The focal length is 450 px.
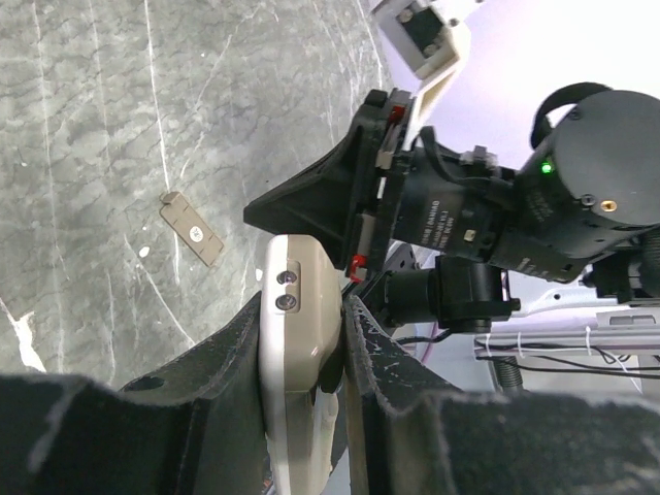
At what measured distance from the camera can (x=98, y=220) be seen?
0.867 feet

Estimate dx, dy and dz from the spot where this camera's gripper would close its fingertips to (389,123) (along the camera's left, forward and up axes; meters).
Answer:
(-0.037, 0.083, 0.083)

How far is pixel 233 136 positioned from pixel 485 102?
445 millimetres

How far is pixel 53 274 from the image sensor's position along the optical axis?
239 millimetres

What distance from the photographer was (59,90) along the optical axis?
0.257m

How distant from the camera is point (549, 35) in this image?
592 mm

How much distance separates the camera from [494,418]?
3.2cm

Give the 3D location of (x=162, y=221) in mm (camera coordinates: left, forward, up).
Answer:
(114, 301, 18)

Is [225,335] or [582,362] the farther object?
[582,362]

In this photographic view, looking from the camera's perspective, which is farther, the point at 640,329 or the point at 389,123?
the point at 640,329

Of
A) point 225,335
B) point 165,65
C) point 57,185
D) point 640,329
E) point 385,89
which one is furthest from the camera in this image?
point 640,329

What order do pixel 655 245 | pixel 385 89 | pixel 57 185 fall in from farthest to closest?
pixel 385 89 → pixel 57 185 → pixel 655 245

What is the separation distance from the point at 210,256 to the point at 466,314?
25.8 centimetres

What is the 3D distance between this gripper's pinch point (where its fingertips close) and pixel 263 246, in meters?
0.240

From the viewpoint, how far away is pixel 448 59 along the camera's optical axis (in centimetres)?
20.8

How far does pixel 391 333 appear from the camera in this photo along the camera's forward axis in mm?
542

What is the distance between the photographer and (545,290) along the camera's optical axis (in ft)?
1.437

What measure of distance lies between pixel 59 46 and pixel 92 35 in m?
0.026

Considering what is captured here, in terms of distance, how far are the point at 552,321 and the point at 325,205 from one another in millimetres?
634

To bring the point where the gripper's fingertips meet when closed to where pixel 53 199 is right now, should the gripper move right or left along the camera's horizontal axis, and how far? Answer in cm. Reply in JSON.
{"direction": "left", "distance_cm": 14.7}

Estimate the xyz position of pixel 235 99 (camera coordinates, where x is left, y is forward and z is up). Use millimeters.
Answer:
(81, 380, 126)

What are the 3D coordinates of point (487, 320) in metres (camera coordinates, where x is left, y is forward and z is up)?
(-0.159, 0.449, -0.073)

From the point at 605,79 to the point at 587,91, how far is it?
50.6 centimetres

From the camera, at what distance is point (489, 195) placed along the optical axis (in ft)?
0.767

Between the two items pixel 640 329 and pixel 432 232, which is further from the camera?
pixel 640 329

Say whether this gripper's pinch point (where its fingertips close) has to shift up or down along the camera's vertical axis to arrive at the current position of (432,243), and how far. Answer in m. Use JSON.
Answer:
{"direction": "up", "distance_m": 0.020}

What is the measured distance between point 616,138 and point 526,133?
53.1 cm
